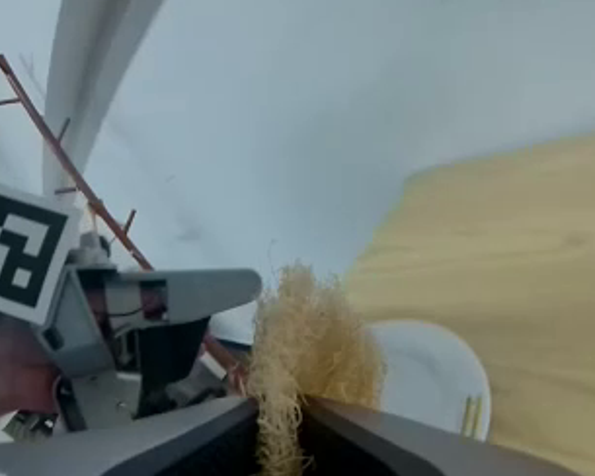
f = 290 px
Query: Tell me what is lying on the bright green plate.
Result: The plate is white rather than green, and two thin yellowish strips are visible on it.
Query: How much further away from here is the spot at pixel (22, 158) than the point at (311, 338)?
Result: roughly 1267 millimetres
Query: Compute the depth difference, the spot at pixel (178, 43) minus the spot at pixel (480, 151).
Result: roughly 167 millimetres
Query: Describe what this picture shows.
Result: A gripper holds a bundle of tan, shredded, stringy material near a white plate on a pale yellow wood-like surface, with another robotic device bearing a square marker at the left.
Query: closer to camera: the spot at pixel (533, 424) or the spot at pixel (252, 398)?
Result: the spot at pixel (252, 398)
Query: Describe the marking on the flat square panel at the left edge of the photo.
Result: It has a black-and-white blocky pattern, like a fiducial marker.
